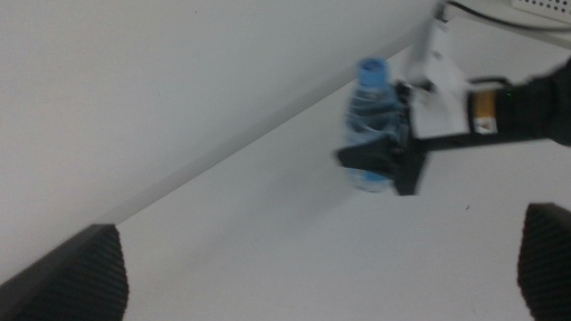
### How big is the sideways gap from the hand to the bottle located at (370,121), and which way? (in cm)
6.6 to the right

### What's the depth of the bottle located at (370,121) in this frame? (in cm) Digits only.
49.7

